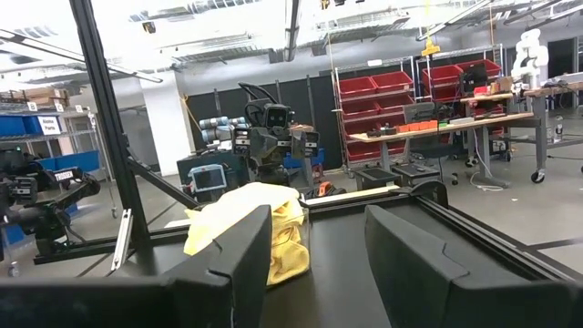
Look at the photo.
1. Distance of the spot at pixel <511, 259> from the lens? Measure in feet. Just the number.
1.5
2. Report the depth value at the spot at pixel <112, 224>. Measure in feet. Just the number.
11.6
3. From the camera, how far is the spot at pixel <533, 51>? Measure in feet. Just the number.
11.6
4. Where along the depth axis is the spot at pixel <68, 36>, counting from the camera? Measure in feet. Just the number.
12.2
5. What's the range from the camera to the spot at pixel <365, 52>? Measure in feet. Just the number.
16.1
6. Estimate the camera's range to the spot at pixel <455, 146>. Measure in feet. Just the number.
12.3
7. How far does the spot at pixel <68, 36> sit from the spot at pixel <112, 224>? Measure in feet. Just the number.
8.1
